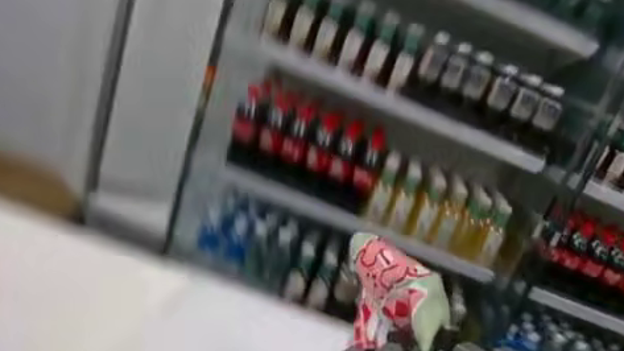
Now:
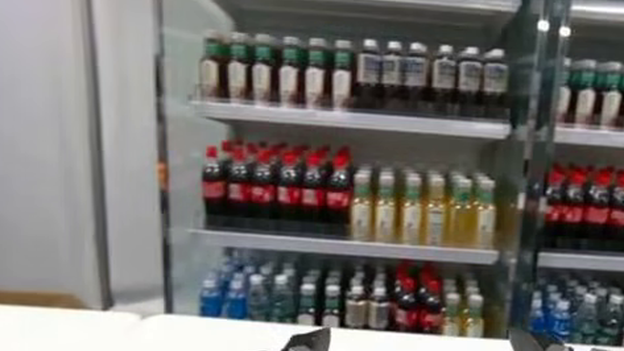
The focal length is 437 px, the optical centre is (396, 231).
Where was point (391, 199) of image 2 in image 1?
[412, 194]
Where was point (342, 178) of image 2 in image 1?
[373, 160]
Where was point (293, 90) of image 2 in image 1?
[353, 58]
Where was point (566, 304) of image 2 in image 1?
[537, 337]
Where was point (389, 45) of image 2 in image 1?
[460, 46]
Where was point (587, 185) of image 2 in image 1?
[593, 238]
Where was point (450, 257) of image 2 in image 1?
[449, 264]
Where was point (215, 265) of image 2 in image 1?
[222, 199]
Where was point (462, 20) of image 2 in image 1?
[534, 44]
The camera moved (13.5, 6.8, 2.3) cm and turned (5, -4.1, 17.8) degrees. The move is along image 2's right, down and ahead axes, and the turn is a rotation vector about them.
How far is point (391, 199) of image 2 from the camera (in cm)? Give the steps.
In image 1: (412, 194)
Lens distortion: small
Corrected for the turn = (412, 194) rotated by (-5, 4.1, -17.8) degrees = (437, 224)
Disparity in x = 437 - 391 = 46 px
Pixels from centre = 437 - 396 = 41 px
Depth = (focal length * move right - pixels from centre * move ahead) / disparity = (437 * 13.5 - 41 * 2.3) / 46 = (5899.5 - 94.3) / 46 = 5805.2 / 46 = 126.2 cm
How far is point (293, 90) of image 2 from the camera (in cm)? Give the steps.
In image 1: (353, 58)
Lens distortion: small
Corrected for the turn = (353, 58) rotated by (-5, 4.1, -17.8) degrees = (342, 117)
Disparity in x = 342 - 293 = 49 px
Pixels from centre = 342 - 396 = -54 px
Depth = (focal length * move right - pixels from centre * move ahead) / disparity = (437 * 13.5 - (-54) * 2.3) / 49 = (5899.5 - (-124.2)) / 49 = 6023.7 / 49 = 122.9 cm
